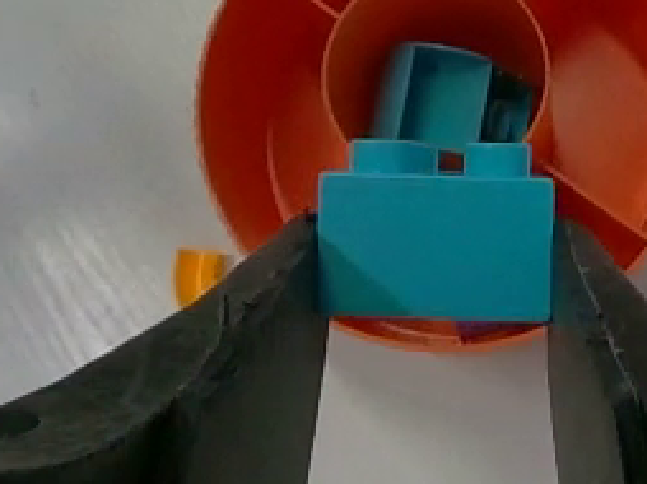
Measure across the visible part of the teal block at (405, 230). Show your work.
True size ≈ 3.1 cm
Edges: (316, 229), (551, 234)
Apparent size = √((551 - 316)² + (234 - 229)²) = 235 px
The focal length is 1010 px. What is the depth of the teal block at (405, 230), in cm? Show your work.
Depth = focal length × true size / apparent size = 1010 × 3.1 / 235 = 13.3 cm
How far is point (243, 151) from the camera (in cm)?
32.0
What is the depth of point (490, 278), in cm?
13.1
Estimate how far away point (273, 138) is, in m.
0.34
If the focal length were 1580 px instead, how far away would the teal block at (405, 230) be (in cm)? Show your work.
Depth = focal length × true size / apparent size = 1580 × 3.1 / 235 = 20.8 cm
